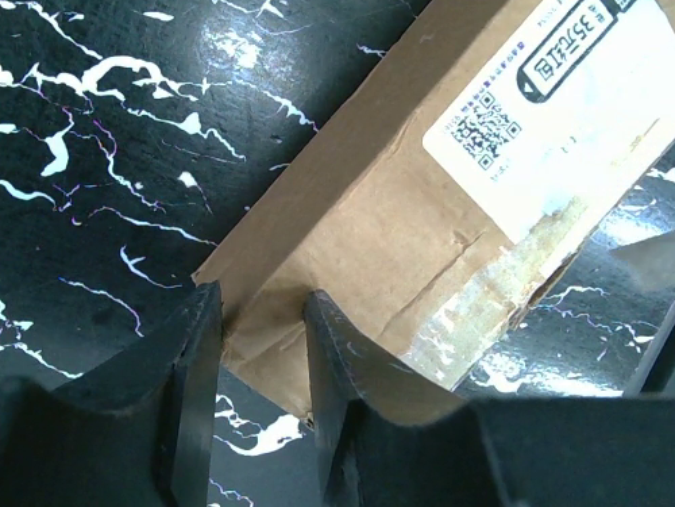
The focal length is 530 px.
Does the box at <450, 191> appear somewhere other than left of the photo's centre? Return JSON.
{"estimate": "yes"}

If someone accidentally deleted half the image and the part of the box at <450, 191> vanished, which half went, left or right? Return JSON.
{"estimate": "right"}

